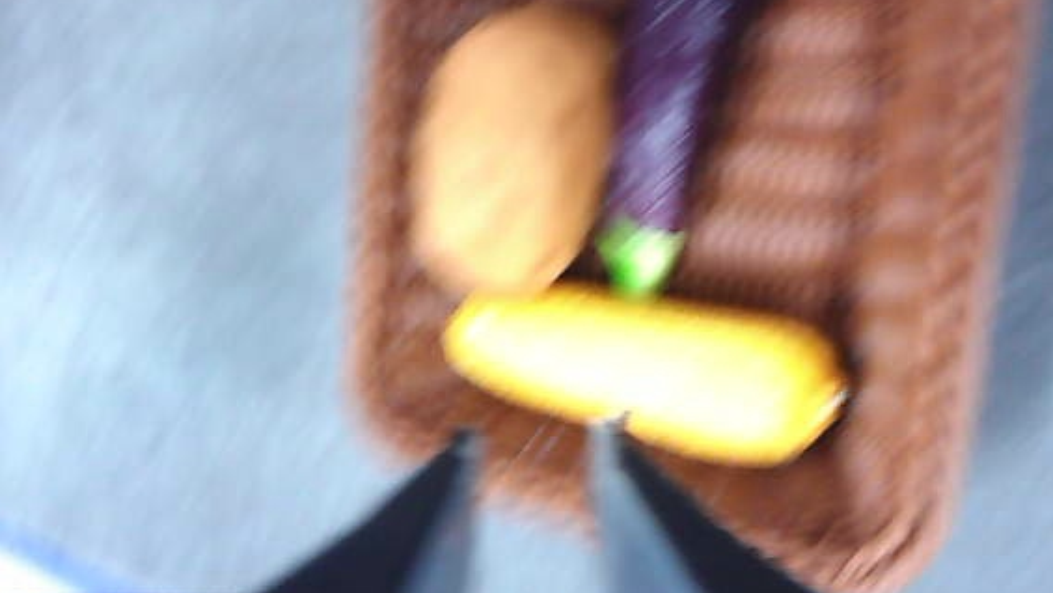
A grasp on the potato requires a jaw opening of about 6.6 cm.
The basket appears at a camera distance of 20.7 cm.
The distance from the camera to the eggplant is 25.9 cm.
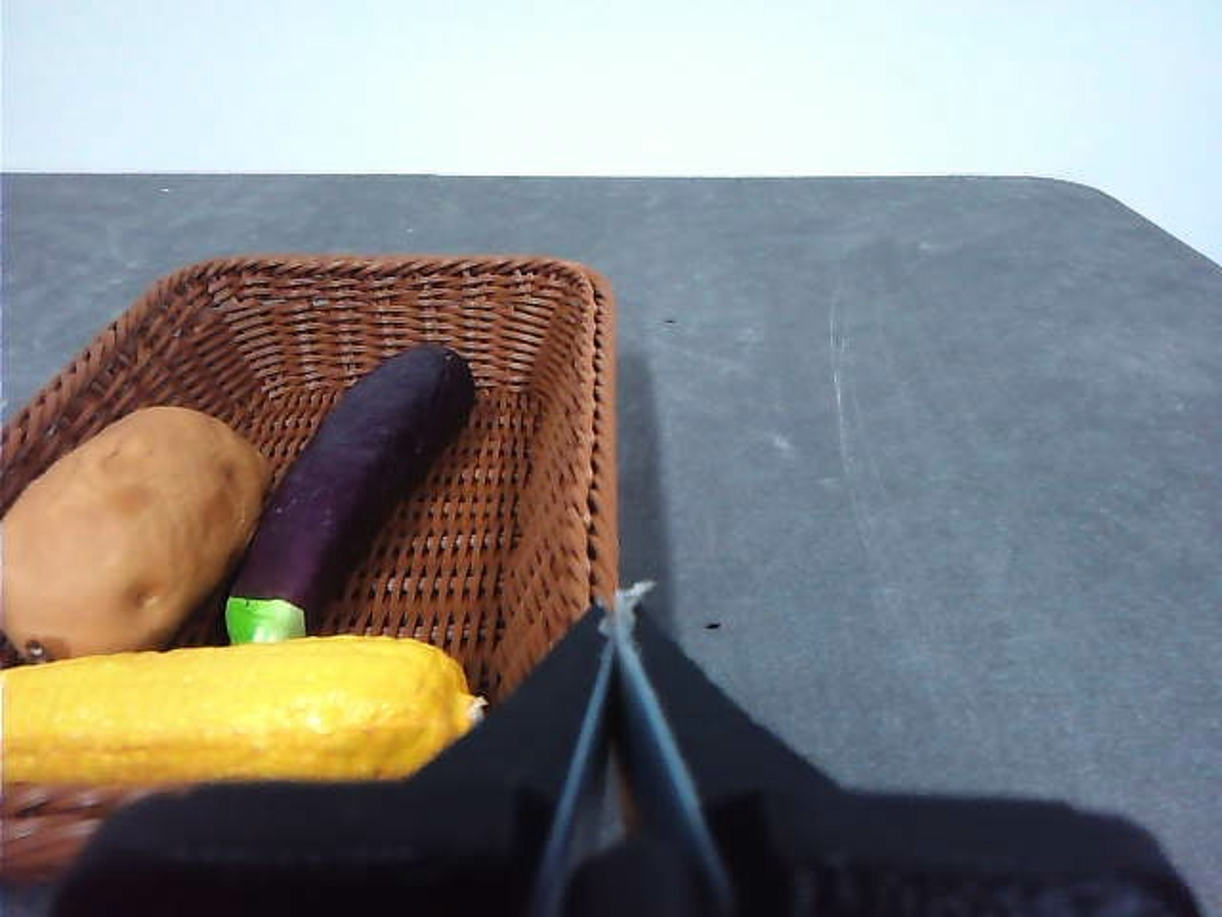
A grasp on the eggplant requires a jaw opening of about 3.8 cm.
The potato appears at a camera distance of 23.0 cm.
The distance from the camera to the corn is 20.0 cm.
